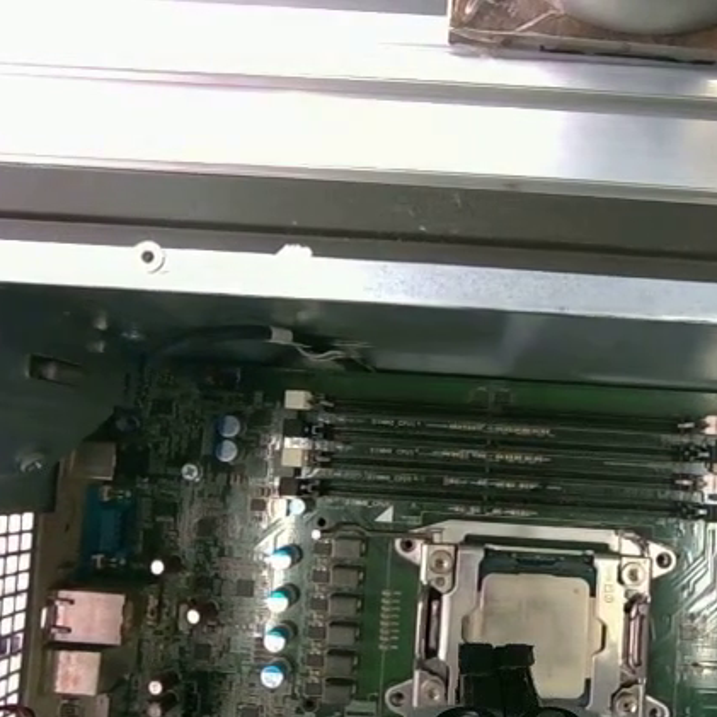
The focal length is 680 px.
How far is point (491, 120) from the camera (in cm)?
28.5
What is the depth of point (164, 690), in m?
0.236
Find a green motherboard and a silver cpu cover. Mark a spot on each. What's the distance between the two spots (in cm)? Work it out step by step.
Green motherboard: pixel (275, 487), depth ~ 24.9 cm
Silver cpu cover: pixel (562, 590), depth ~ 23.9 cm
Offset across the image ~ 11.0 cm
Depth offset = 24.9 - 23.9 = 1.0 cm
Distance = sqrt(offset across the image**2 + depth offset**2) = sqrt(11.0**2 + 1.0**2) = 11.0 cm
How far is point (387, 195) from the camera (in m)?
0.103
